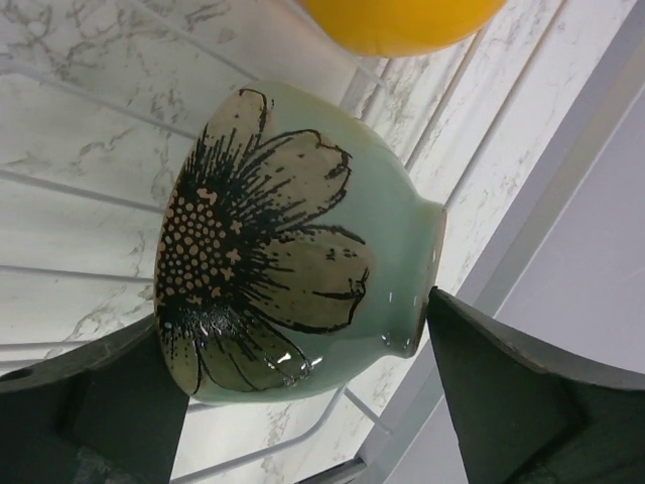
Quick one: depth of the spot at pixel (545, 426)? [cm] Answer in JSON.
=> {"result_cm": 7.1}
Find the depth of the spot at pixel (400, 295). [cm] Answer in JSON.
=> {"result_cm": 10.4}
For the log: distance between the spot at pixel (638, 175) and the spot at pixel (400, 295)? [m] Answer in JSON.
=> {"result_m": 0.444}
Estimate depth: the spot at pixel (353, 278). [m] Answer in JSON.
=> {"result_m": 0.095}
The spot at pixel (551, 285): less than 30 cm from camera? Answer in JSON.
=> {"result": false}
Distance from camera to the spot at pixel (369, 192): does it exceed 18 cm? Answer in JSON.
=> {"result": false}
